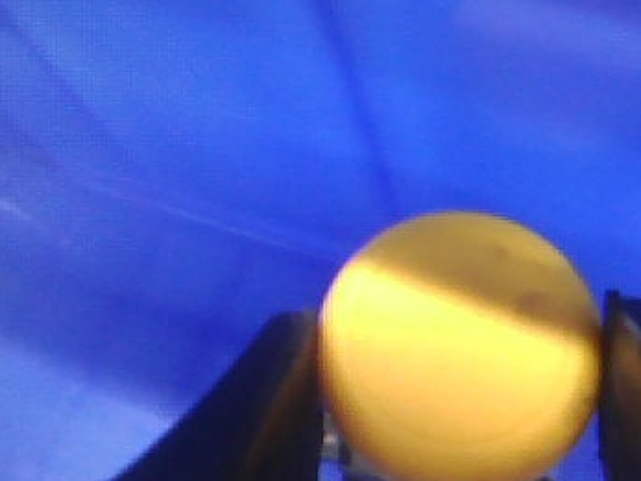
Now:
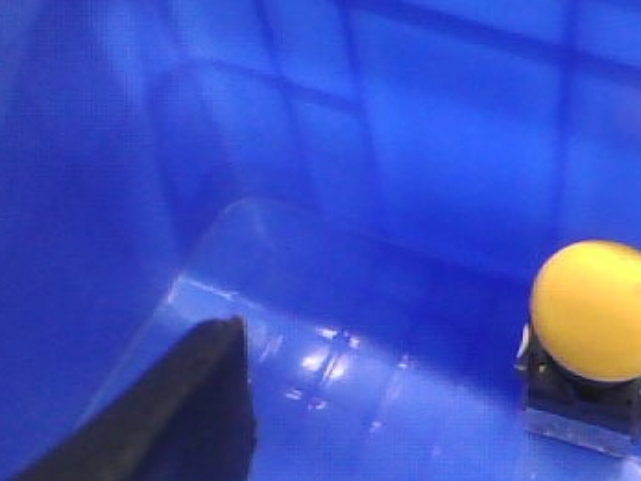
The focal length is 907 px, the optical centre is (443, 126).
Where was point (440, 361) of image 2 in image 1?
hidden
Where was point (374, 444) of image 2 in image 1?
out of view
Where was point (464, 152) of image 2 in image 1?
[197, 89]
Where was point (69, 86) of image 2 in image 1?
out of view
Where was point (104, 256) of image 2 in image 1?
out of view
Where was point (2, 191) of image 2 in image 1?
out of view
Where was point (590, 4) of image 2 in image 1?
out of view
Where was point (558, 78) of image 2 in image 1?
out of view
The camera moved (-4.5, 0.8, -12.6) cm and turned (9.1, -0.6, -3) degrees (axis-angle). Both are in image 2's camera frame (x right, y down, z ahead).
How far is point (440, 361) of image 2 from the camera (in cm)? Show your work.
Same point in image 1: hidden, so can't triangulate
Estimated depth ≈ 31.0 cm
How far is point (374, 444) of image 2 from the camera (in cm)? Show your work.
Same point in image 1: out of view, so can't triangulate
Estimated depth ≈ 29.4 cm
